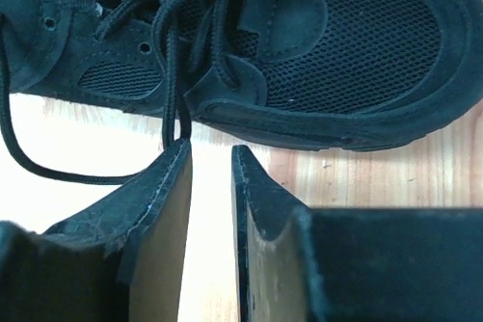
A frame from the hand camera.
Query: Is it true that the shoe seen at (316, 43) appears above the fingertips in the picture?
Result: yes
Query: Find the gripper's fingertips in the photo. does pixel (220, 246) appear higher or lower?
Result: lower
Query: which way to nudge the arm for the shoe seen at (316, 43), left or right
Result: right
